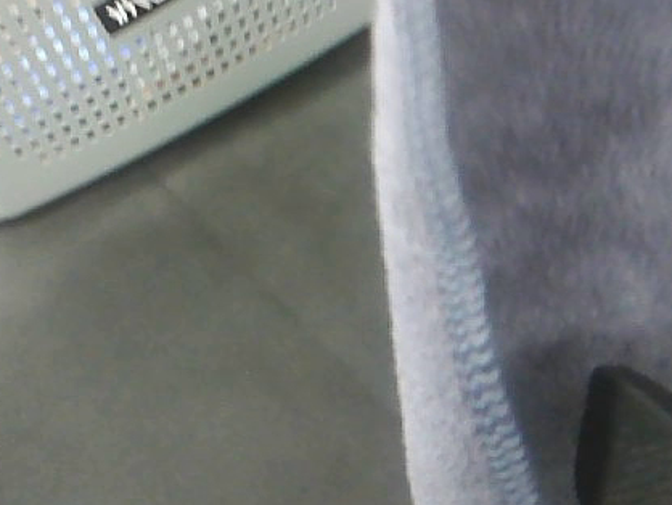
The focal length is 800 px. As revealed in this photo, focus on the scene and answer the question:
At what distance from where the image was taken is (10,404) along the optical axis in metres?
0.375

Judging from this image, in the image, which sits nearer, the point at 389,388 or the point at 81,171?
the point at 389,388

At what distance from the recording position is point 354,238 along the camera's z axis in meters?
0.381

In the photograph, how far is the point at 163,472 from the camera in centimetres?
32.9

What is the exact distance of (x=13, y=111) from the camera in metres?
0.424

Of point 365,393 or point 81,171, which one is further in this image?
point 81,171

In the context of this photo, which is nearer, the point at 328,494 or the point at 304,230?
the point at 328,494

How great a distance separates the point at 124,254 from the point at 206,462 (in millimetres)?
136

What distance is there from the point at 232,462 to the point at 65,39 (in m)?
0.235

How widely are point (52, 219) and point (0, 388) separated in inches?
4.23

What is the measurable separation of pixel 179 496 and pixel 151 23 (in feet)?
0.806

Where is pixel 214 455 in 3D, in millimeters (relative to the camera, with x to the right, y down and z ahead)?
(-49, 82, 327)

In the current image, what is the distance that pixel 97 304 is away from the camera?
40.0cm

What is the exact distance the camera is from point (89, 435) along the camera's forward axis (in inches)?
13.80

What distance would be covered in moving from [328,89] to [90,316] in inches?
7.13

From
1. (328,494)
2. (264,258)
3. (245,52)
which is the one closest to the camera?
(328,494)

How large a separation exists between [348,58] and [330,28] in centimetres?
2.7

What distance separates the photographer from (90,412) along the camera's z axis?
1.174 ft

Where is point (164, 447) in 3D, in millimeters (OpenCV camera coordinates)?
(-71, 81, 336)

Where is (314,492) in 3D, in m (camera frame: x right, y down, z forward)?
(-0.008, 0.090, 0.307)

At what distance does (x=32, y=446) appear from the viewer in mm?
354

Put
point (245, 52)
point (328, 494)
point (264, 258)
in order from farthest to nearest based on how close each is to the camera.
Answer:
point (245, 52)
point (264, 258)
point (328, 494)

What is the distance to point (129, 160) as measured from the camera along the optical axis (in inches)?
18.65
